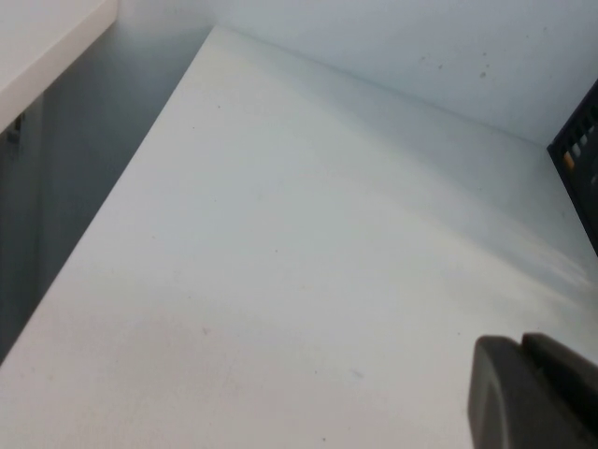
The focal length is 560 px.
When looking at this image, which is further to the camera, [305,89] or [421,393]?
[305,89]

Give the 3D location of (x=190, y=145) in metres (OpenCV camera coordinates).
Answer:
(-0.077, -0.063, 0.412)

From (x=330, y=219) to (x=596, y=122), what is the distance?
0.995 ft

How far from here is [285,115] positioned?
49.1 cm

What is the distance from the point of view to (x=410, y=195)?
459mm

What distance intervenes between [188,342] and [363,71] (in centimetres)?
39.5

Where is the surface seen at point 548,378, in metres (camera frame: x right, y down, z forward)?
(0.041, 0.024, 0.092)

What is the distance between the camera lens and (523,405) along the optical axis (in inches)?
3.29

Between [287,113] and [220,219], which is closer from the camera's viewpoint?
[220,219]

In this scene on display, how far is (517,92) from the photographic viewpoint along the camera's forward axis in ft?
1.89

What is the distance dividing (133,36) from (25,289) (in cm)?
43.2

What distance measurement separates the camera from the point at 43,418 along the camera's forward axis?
235 millimetres

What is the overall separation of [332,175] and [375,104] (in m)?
0.15

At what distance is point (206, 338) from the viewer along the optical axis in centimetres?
29.1

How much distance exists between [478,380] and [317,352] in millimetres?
205

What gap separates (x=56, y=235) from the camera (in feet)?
2.72

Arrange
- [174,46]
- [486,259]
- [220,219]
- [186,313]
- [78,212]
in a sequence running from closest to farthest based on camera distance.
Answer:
[186,313]
[220,219]
[486,259]
[174,46]
[78,212]

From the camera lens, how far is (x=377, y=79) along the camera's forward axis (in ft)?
1.94

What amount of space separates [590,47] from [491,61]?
3.52 inches

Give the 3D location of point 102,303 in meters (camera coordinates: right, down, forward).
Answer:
(-0.097, 0.036, 0.286)

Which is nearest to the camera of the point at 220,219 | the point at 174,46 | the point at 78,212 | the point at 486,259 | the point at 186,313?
the point at 186,313

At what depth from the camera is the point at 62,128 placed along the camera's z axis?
2.304 feet
